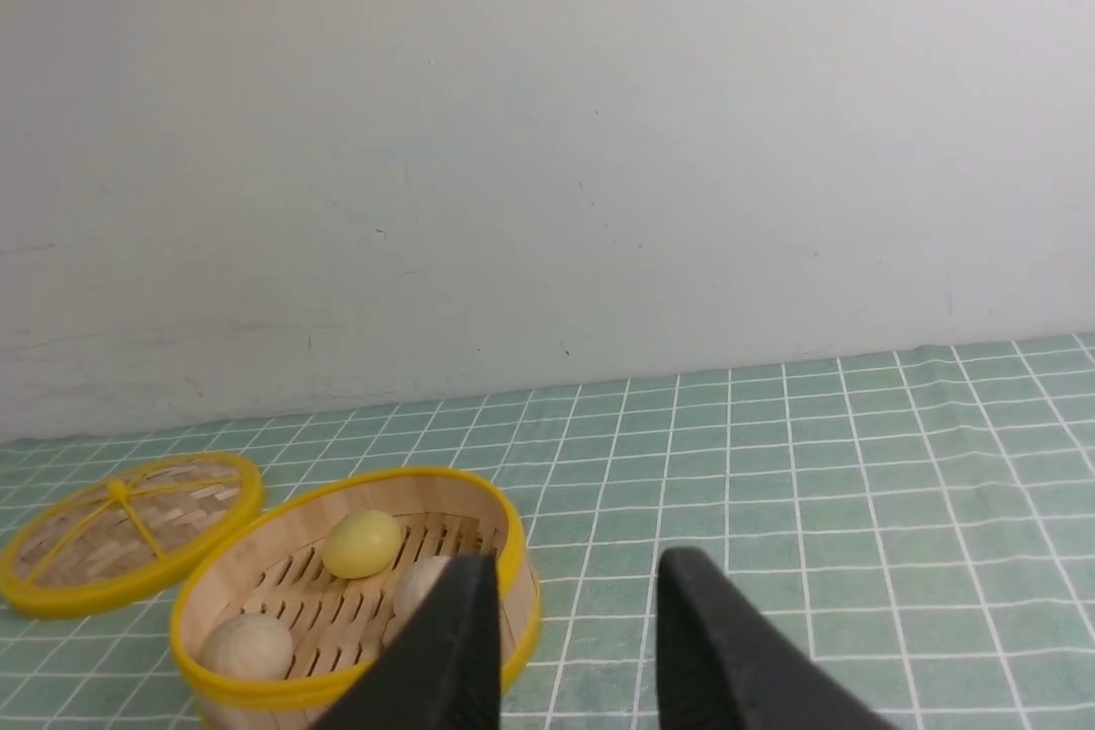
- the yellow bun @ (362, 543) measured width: 5.5 centimeters
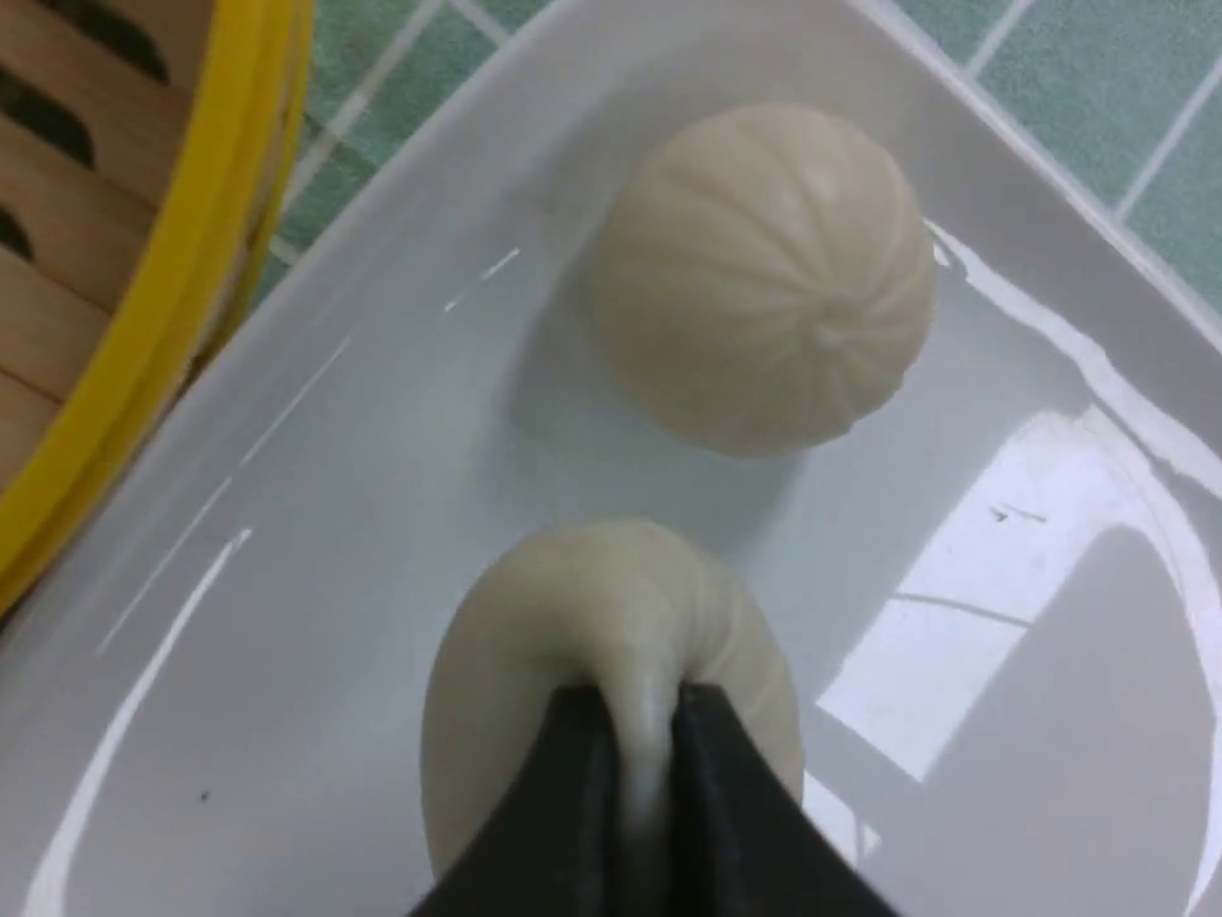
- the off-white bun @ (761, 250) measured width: 5.0 centimeters
